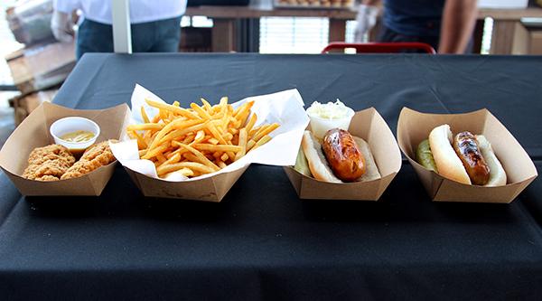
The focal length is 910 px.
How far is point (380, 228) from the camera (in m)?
1.08
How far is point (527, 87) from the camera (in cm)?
159.6
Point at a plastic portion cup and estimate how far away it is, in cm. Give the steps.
Pixel: (73, 127)
Opposite edges: (49, 130), (98, 132)
Span in pixels = √((98 - 49)² + (132 - 130)²) = 49 px
True span ≈ 6.8 cm
Depth = focal length · true span / span in pixels = 910 · 6.8 / 49 = 126.3 cm
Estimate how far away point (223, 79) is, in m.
1.62
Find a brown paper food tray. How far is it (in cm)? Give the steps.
Pixel: (475, 126)
Opposite edges: (397, 127), (531, 180)
Span in pixels = √((531 - 397)² + (180 - 127)²) = 144 px
True span ≈ 18.7 cm
Depth = focal length · true span / span in pixels = 910 · 18.7 / 144 = 118.2 cm
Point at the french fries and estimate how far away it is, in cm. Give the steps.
Pixel: (199, 136)
Opposite edges: (130, 136), (278, 126)
Span in pixels = √((278 - 130)² + (136 - 126)²) = 148 px
True span ≈ 18.2 cm
Depth = focal length · true span / span in pixels = 910 · 18.2 / 148 = 111.9 cm
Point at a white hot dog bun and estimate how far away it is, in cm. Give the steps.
Pixel: (446, 155)
Opposite edges: (434, 127), (459, 182)
Span in pixels = √((459 - 434)² + (182 - 127)²) = 60 px
True span ≈ 7.5 cm
Depth = focal length · true span / span in pixels = 910 · 7.5 / 60 = 113.8 cm
